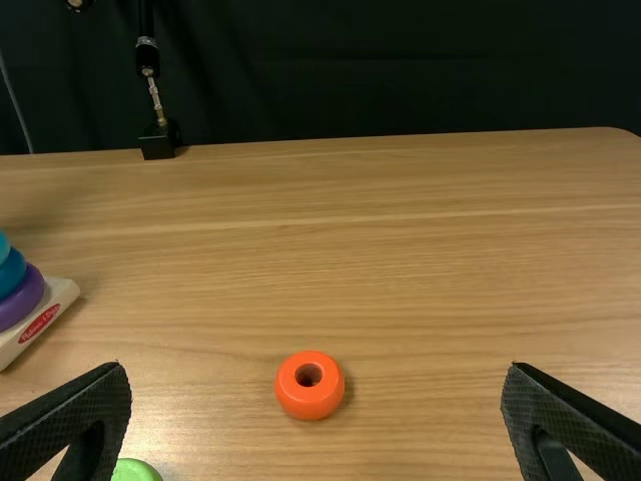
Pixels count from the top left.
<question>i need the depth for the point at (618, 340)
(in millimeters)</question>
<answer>275 millimeters</answer>
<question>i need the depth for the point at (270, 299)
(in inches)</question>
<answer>12.9 inches</answer>
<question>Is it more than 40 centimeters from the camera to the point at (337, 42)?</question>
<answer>yep</answer>
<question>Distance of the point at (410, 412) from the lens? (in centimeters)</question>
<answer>24.0 centimeters</answer>
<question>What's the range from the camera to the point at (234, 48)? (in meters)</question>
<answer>0.639 meters</answer>
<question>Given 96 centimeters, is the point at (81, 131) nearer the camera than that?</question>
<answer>yep</answer>
